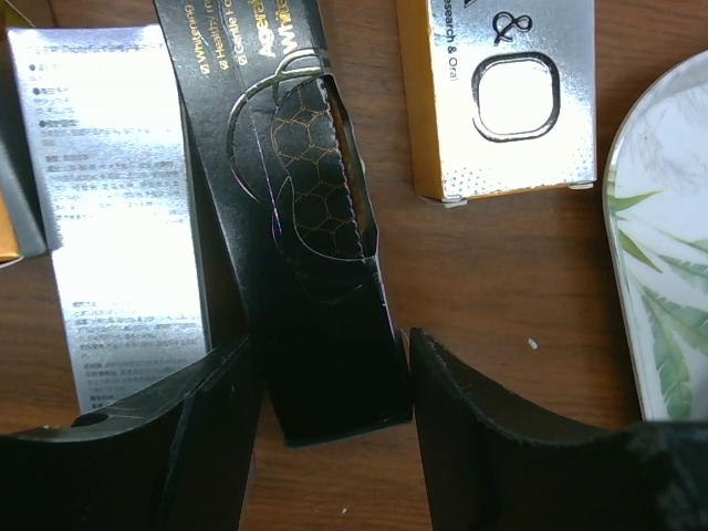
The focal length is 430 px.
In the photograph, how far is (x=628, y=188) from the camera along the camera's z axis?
16.4cm

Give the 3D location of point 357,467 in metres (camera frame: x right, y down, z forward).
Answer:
(-0.001, 0.087, 0.188)

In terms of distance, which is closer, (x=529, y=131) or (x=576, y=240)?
(x=529, y=131)

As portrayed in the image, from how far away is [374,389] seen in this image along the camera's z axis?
4.76 inches

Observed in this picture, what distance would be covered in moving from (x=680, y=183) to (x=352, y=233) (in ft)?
0.454

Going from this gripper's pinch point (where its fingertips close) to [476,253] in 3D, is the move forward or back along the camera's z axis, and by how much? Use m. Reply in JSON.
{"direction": "forward", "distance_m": 0.022}

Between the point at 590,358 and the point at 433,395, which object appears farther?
the point at 590,358

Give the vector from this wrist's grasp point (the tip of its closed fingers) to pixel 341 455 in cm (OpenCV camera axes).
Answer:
(0.0, 5.6, 3.8)

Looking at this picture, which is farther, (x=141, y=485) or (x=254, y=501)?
(x=254, y=501)

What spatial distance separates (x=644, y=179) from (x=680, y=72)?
3.8 centimetres

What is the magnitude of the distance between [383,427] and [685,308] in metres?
0.140

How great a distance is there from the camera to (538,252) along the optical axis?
0.563 ft

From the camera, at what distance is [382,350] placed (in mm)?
119

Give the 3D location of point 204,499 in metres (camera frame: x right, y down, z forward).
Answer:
(-0.033, 0.049, 0.090)

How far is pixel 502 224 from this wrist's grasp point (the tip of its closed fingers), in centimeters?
7.9

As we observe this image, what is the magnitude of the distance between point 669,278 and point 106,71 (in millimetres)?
210

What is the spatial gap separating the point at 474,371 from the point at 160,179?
99mm

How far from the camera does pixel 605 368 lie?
0.184 metres

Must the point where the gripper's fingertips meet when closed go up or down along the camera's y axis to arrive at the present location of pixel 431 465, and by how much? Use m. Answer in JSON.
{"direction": "down", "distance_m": 0.025}

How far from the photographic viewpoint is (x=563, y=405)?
0.187 m

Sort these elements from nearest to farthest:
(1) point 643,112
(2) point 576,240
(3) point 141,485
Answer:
(3) point 141,485 < (1) point 643,112 < (2) point 576,240

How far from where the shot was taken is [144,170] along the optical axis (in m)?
0.120

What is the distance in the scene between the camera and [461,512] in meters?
0.078

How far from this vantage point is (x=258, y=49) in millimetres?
103

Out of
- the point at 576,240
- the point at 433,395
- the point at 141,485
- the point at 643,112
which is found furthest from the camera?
the point at 576,240

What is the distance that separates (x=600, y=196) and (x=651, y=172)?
0.020 m

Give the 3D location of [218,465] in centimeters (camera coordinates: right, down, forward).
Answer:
(-3.3, 4.5, 9.9)
